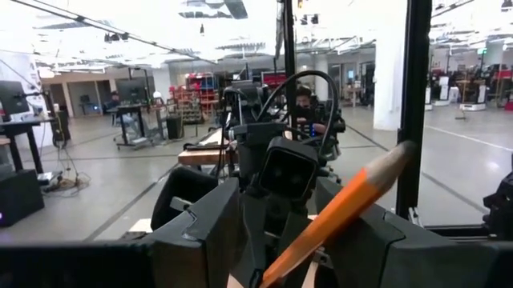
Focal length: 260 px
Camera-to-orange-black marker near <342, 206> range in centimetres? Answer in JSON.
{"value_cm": 7.3}
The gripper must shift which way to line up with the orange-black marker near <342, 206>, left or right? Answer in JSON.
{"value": "right"}
